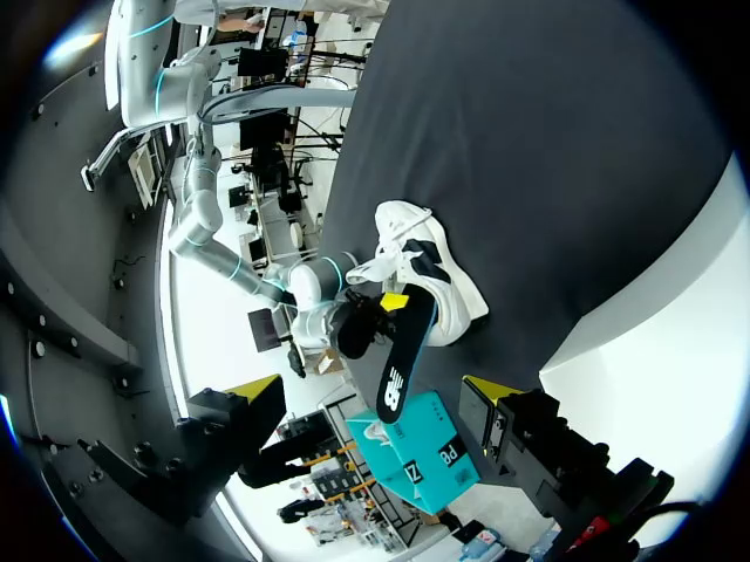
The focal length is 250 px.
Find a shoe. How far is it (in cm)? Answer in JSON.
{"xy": [413, 251], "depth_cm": 38.8}
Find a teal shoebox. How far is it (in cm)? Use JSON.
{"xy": [425, 465], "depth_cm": 43.2}
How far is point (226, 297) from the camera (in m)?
3.307
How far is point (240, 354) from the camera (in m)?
3.013
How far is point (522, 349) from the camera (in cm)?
31.4
